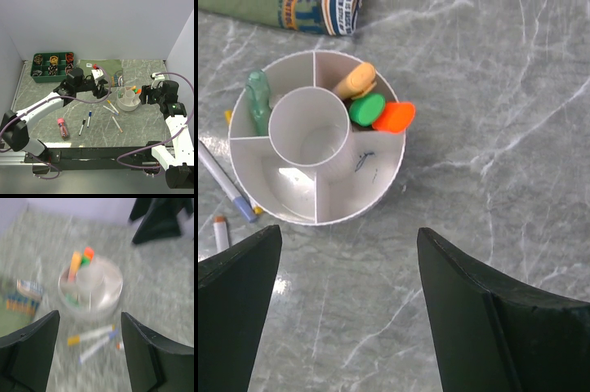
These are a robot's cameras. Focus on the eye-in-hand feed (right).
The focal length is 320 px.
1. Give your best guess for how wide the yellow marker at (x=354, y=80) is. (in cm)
About 1.8 cm.
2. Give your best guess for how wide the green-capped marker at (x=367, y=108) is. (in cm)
About 2.0 cm.
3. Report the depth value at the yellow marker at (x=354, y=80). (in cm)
About 22.6 cm.
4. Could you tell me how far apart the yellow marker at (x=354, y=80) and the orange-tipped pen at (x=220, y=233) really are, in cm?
About 23.2 cm.
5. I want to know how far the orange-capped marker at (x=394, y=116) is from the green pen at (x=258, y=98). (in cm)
About 12.4 cm.
